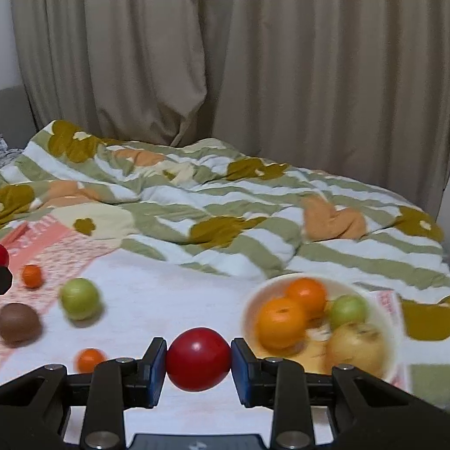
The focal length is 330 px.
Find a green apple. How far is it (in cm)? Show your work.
Pixel: (78, 296)
Edges: (70, 279), (89, 317)
Span in pixels = sqrt((89 - 70)^2 + (317 - 279)^2) = 42 px
Physical span ≈ 5.3 cm
Depth = focal length * physical span / span in pixels = 330 * 5.3 / 42 = 41.6 cm
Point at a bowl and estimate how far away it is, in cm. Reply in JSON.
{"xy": [312, 357], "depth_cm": 35.4}
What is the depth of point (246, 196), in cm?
104.6
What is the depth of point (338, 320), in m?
0.356
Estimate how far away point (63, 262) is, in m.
0.504
